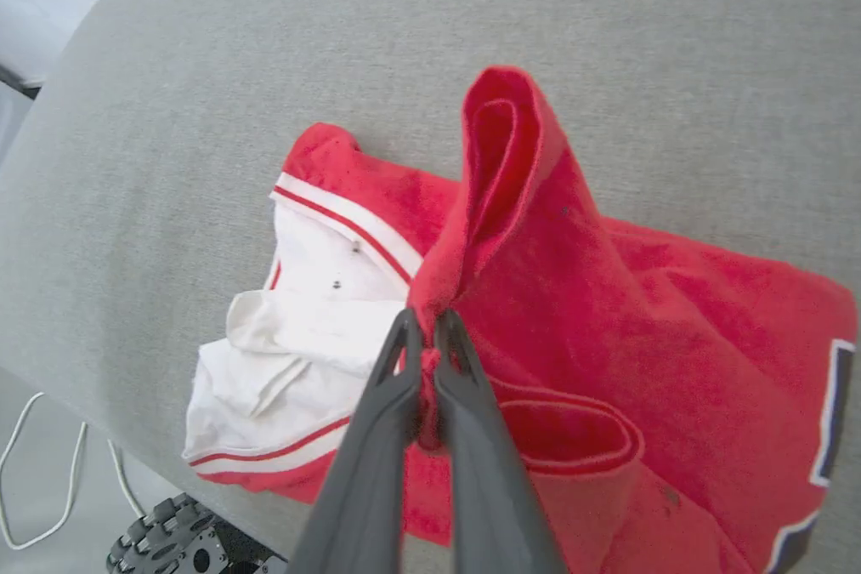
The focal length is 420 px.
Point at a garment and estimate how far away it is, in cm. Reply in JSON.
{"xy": [651, 302], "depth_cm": 14.6}
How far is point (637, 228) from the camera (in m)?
0.174
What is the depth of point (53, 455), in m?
0.849
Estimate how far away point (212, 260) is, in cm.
26.7
